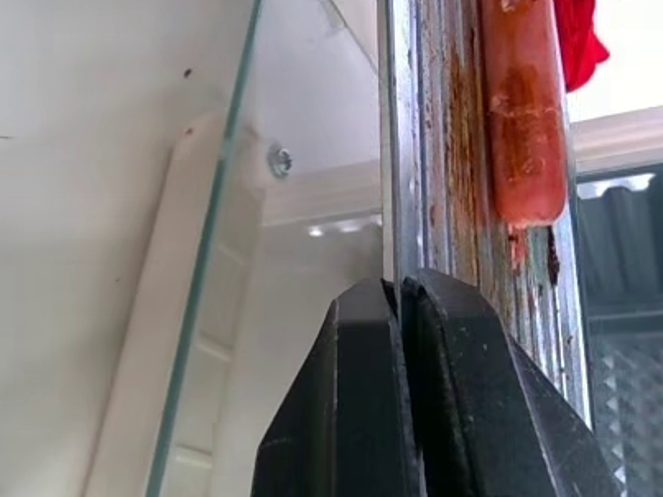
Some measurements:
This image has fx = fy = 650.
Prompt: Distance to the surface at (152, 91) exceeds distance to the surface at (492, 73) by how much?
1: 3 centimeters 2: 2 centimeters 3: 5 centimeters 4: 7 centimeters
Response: 3: 5 centimeters

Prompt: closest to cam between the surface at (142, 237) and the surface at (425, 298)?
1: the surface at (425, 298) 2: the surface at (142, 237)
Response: 1: the surface at (425, 298)

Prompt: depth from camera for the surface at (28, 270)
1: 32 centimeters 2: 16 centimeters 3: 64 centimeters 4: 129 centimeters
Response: 2: 16 centimeters

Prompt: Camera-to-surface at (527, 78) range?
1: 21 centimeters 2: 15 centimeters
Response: 2: 15 centimeters

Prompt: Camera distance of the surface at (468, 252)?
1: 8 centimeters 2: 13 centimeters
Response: 2: 13 centimeters

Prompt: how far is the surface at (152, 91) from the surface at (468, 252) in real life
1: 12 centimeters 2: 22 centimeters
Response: 1: 12 centimeters

